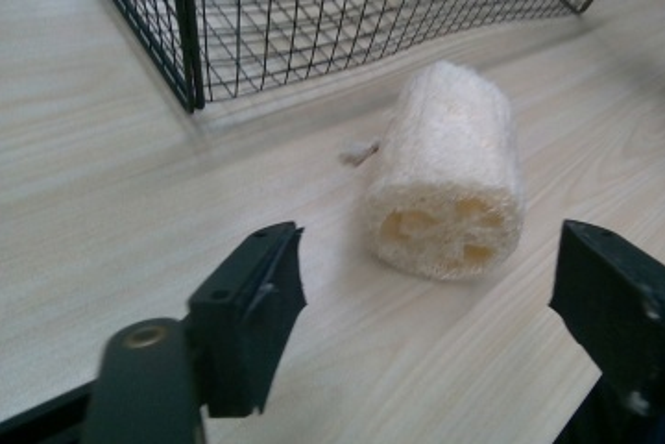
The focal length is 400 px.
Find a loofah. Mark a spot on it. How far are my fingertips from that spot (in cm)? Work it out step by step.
Where the fingertips would meet: at (424, 248), depth ≈ 11.4 cm
Loofah: at (449, 187), depth ≈ 13.6 cm
Forward = object depth - fingertip depth = 13.6 - 11.4 = 2.2 cm
Right of the fingertips ≈ 1.1 cm
Down from the fingertips ≈ -1.9 cm
Distance = √(forward² + right² + down²) = √(2.2² + 1.1² + (-1.9)²) = 3.1 cm
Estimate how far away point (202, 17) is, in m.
0.223
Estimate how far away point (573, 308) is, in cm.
9.1
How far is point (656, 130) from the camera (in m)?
0.324
